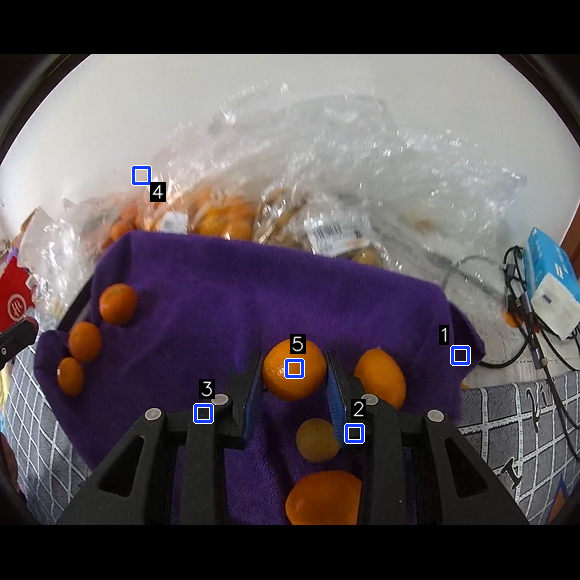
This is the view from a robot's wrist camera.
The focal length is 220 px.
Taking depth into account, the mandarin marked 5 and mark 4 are 0.408 m apart.
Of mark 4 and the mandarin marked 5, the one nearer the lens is the mandarin marked 5.
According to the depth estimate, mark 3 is 0.067 m from the camera.
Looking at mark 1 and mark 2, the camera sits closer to mark 2.
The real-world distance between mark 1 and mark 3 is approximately 0.163 m.
